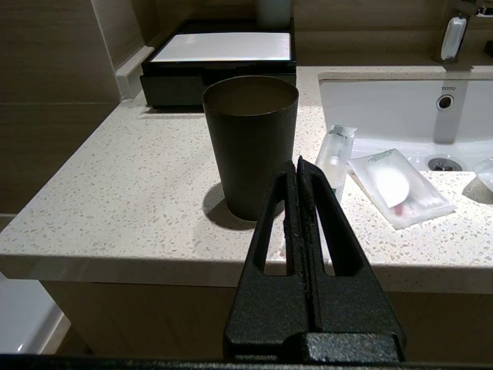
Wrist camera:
From the image, the width of the black cup is estimated at 7 cm.
The object referred to as the black cup is roughly 13 cm long.
From where the picture was taken, the black box is about 50 cm away.
From the viewpoint of this photo, the green label is 43 cm away.
From the viewpoint of this photo, the black cup is 26 cm away.
